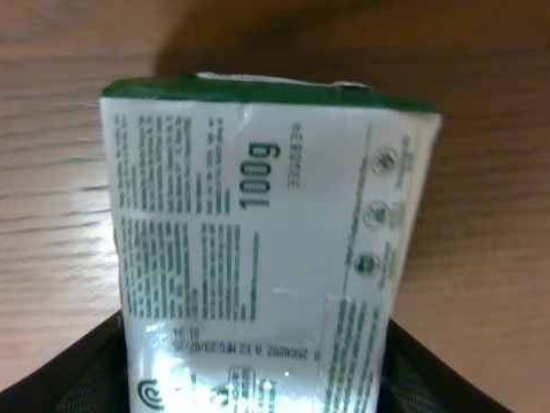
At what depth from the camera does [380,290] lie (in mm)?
67

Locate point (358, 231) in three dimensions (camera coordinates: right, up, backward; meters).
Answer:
(0.014, -0.004, -0.063)

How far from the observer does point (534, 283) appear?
4.18 inches

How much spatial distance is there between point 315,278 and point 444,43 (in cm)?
5.6

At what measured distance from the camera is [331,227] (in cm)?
6.2

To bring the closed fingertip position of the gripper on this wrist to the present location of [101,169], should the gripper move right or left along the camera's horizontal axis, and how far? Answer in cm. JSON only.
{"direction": "left", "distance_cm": 3.6}

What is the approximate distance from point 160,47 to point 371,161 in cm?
5.2

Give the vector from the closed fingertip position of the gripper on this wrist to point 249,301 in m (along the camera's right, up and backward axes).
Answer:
(0.002, 0.018, 0.028)

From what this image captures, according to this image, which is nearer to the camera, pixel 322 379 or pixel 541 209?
pixel 322 379

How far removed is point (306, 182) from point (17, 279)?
0.306 feet

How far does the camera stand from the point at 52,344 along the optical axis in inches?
4.42

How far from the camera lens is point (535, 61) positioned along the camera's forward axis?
8.2 cm

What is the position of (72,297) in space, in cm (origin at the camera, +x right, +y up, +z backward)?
(-6.0, -2.7, -10.5)

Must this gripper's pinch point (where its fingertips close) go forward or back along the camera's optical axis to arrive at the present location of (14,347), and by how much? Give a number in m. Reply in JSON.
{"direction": "forward", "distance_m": 0.018}

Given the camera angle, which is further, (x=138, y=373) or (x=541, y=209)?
(x=541, y=209)

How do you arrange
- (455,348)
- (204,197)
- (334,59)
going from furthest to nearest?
(455,348), (334,59), (204,197)

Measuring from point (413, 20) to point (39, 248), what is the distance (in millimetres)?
107

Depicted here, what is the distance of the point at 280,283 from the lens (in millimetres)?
66

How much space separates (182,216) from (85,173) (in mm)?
44

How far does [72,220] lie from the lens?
95 mm

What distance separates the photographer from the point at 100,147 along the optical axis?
0.087 m

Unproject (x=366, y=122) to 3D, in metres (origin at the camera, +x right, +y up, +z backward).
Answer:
(0.014, 0.013, -0.057)

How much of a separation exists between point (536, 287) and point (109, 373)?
0.362ft

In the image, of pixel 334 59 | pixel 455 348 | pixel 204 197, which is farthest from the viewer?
pixel 455 348

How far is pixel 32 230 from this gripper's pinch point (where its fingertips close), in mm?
65

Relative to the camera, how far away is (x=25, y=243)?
0.318ft

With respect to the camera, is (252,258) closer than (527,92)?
Yes
